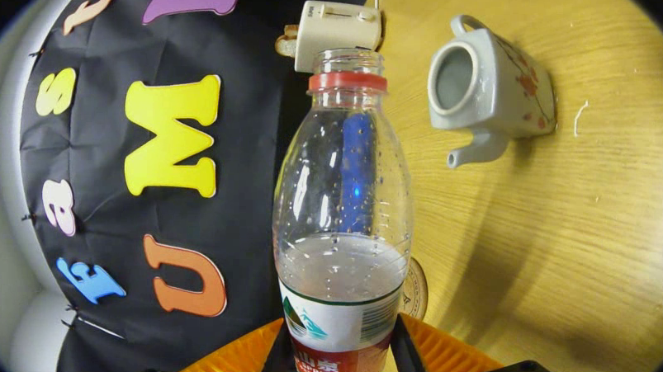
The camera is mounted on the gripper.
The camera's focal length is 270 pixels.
Q: Could you estimate how far the spot at pixel (307, 349) is from the camera? (in cm)
A: About 10.0 centimeters
Q: For this image, determine the depth of the spot at pixel (423, 231). (in cm)
A: About 28.1 centimeters
Q: Camera-to-spot at pixel (425, 126) range? (in cm)
A: About 29.8 centimeters
Q: Hey, which is nearer the camera, the spot at pixel (483, 173) or the spot at pixel (157, 51)?
A: The spot at pixel (483, 173)
Q: How far back from the lens is the spot at pixel (458, 227)? (in cm)
A: About 22.0 centimeters
Q: Let me check the distance from the spot at pixel (425, 126) to the spot at pixel (458, 227). (in cm)
A: About 14.9 centimeters
